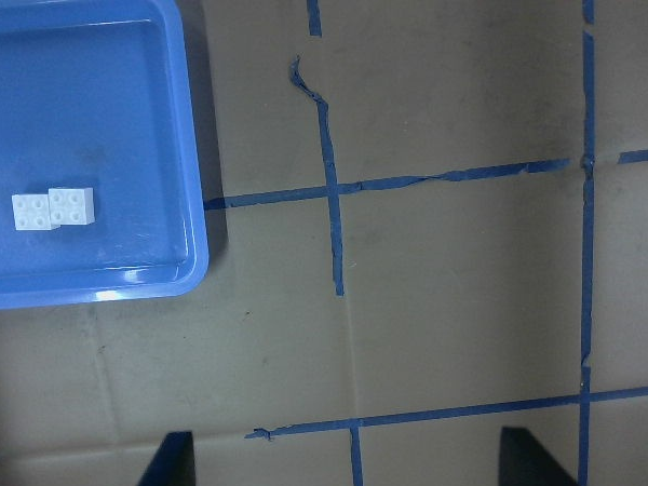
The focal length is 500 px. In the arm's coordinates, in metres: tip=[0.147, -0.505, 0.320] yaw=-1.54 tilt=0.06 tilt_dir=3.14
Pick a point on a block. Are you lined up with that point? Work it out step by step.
Block: at (70, 204)
Where the gripper would land: (320, 268)
Offset right in the picture ~ -0.222 m
Offset up in the picture ~ 0.066 m
Picture right, in the arm's axes = (cos(yaw), sin(yaw)) = (cos(-1.54), sin(-1.54)) = (0.031, -1.000)
Picture up, in the arm's axes = (-sin(yaw), cos(yaw)) = (1.000, 0.031)
Move = offset right * picture right + offset up * picture up = -0.222 * (0.031, -1.000) + 0.066 * (1.000, 0.031) = (0.059, 0.224) m
Target = tip + move = (0.147, -0.505) + (0.059, 0.224) = (0.206, -0.281) m
Distance to move = sqrt(0.059**2 + 0.224**2) = 0.232 m
Lined up (within 0.02 m)? 0.232 >= 0.02, so no
